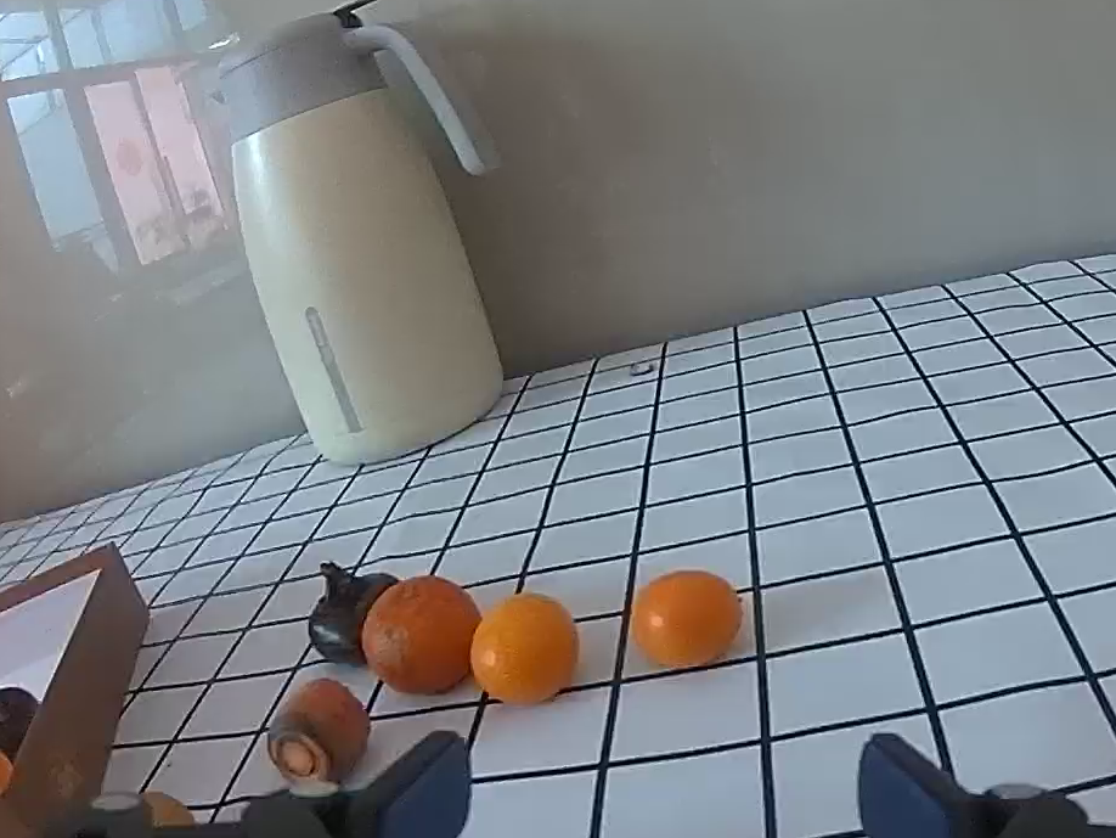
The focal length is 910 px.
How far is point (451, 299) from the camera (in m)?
0.521
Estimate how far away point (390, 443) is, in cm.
52.4
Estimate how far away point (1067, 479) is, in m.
0.326
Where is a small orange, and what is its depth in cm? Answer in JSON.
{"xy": [522, 645], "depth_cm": 28.0}
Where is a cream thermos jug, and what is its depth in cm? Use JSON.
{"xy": [373, 310], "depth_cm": 49.0}
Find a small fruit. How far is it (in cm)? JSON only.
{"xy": [421, 623], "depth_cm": 29.7}
